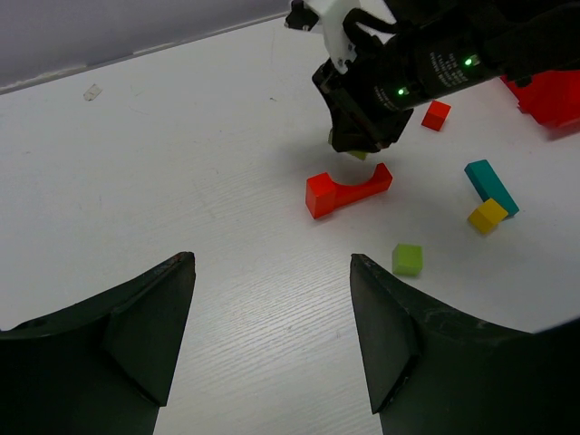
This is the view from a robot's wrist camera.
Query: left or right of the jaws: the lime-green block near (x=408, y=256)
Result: Pretty sure it's right.
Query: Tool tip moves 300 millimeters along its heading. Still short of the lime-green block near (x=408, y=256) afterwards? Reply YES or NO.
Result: NO
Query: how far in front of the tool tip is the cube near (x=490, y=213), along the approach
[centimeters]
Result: 17 centimeters or so.
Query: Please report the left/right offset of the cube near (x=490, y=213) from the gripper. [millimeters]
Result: Something like 232 millimeters right.
